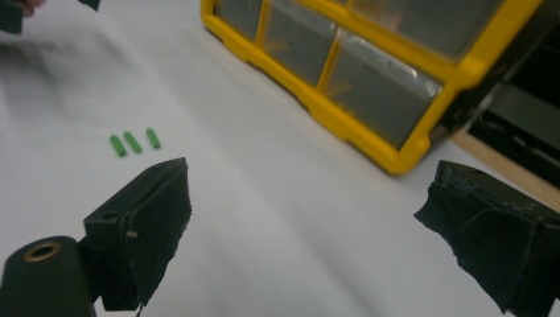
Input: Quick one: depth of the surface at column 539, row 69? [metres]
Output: 1.20 m
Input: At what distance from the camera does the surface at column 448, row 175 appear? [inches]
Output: 3 in
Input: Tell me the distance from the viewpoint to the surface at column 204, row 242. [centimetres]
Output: 21 cm
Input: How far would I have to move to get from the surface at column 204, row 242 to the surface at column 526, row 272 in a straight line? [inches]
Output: 7 in
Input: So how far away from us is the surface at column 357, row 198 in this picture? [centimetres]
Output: 27 cm
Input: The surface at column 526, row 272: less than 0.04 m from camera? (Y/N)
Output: N
